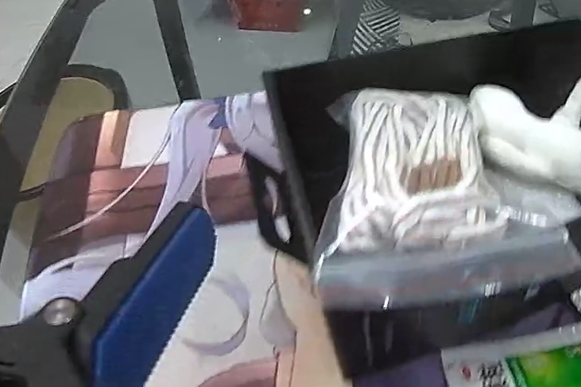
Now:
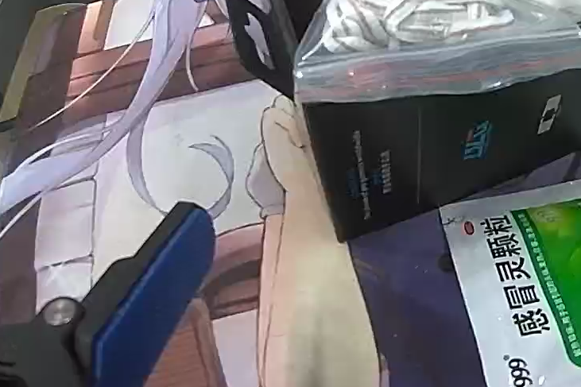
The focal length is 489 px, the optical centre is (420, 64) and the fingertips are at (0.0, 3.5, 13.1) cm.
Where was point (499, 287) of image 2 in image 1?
out of view
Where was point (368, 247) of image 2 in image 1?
[371, 385]
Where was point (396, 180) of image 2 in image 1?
[397, 337]
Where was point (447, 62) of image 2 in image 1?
[445, 269]
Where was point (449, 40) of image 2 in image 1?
[449, 246]
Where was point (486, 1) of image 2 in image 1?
[484, 206]
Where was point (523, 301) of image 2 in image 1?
out of view
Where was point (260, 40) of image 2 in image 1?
[280, 215]
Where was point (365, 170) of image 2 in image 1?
[369, 328]
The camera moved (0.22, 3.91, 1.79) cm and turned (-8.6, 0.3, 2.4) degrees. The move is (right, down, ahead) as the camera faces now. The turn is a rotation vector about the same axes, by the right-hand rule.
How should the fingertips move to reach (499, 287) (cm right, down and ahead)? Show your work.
In image 1: out of view, so can't triangulate
Depth ≈ 15.2 cm
Right of the camera ≈ 2.7 cm
Down from the camera ≈ 7.6 cm
Offset = (right, down, depth) − fingertips = (2.7, 7.6, 15.2) − (0.0, 3.5, 13.1) = (2.7, 4.1, 2.1) cm
If I closed now, would that point be between the fingertips? no
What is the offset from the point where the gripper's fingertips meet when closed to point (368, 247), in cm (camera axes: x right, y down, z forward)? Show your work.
In image 1: (371, 385)
Lens distortion: too large to triangulate
Depth ≈ 16.4 cm
Right of the camera ≈ -1.8 cm
Down from the camera ≈ 6.5 cm
Offset = (right, down, depth) − fingertips = (-1.8, 6.5, 16.4) − (0.0, 3.5, 13.1) = (-1.8, 3.0, 3.3) cm
If I closed now, would that point be between the fingertips? no
